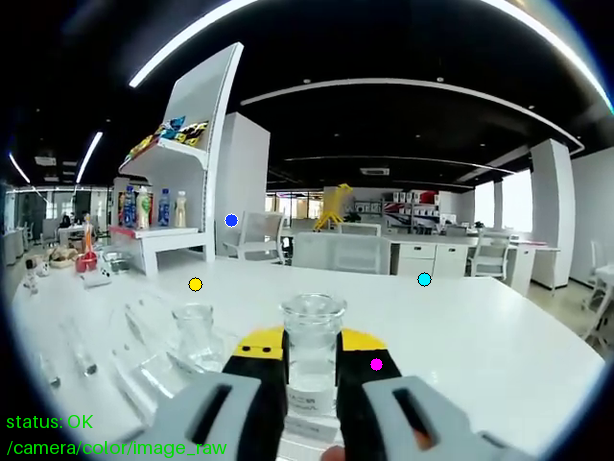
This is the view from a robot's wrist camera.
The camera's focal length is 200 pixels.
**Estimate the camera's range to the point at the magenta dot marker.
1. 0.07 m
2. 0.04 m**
1.

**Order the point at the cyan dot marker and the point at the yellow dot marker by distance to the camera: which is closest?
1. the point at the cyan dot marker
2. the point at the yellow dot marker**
2.

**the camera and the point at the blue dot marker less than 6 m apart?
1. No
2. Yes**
2.

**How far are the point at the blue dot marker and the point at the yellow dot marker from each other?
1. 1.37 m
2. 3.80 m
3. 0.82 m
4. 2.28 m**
4.

